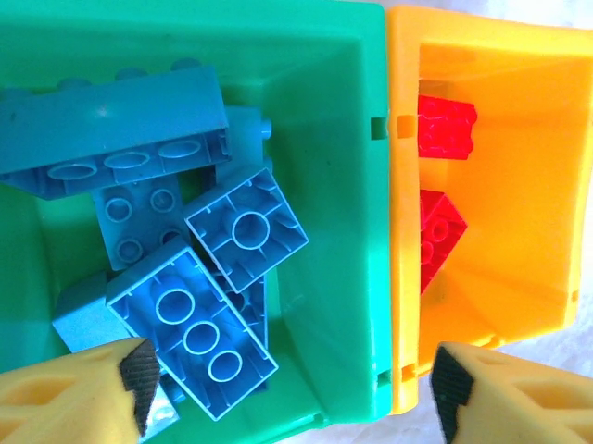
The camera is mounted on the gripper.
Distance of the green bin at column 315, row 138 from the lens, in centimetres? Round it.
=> The camera is 14 centimetres from the green bin at column 315, row 138.
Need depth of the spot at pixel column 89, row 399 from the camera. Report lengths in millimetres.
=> Approximately 69 millimetres.
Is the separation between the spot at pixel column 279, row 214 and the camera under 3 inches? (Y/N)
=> N.
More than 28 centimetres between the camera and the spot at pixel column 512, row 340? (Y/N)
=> N.
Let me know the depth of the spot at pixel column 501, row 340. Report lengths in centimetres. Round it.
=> Roughly 22 centimetres.
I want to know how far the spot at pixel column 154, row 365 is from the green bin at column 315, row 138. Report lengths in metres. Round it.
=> Just about 0.09 metres.
